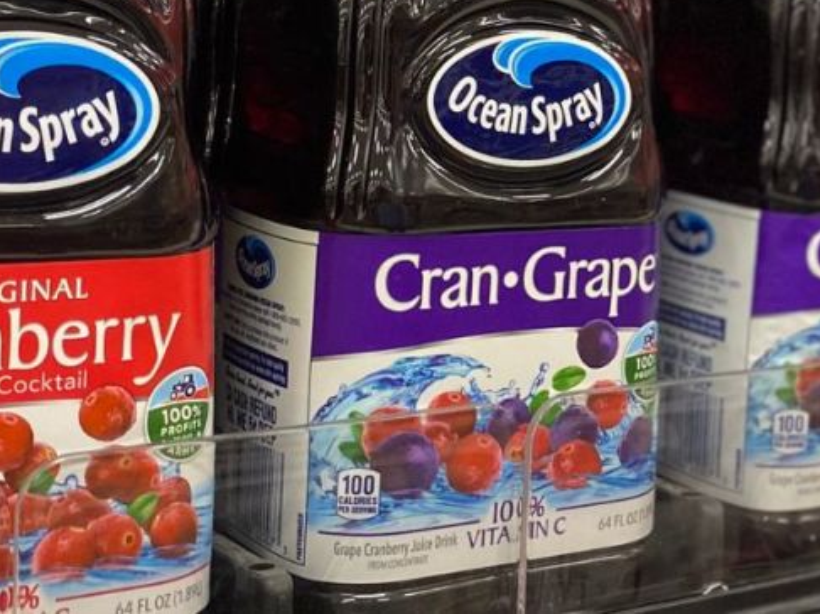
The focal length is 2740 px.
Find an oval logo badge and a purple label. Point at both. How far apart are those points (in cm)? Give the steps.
Oval logo badge: pixel (16, 112), depth: about 65.7 cm
Purple label: pixel (476, 285), depth: about 72.1 cm
Gap in the image plane: about 11.8 cm
Depth gap = 72.1 - 65.7 = 6.4 cm
Straight-line distance = sqrt(gap in the image plane^2 + depth gap^2) = sqrt(11.8^2 + 6.4^2) = 13.4 cm
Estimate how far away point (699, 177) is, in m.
0.822
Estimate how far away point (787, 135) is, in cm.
79.8
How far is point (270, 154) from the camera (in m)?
0.735
